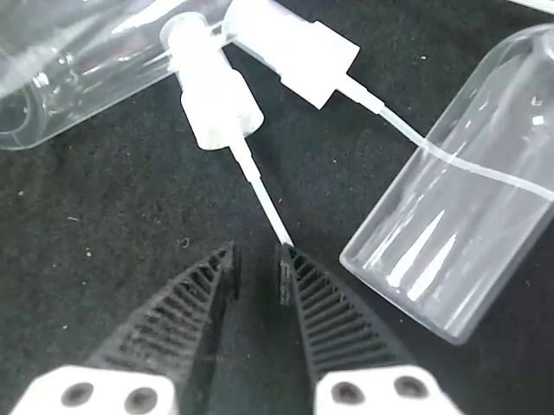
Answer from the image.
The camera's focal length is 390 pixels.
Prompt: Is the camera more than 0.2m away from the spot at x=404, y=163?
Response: nope

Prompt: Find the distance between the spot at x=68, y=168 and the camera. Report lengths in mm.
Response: 136mm

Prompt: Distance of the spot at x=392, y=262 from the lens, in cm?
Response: 13.2cm

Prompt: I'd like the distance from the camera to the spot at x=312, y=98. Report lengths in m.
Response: 0.129m

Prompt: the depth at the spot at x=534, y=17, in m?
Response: 0.140m

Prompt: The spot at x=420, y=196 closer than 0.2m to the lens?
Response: yep

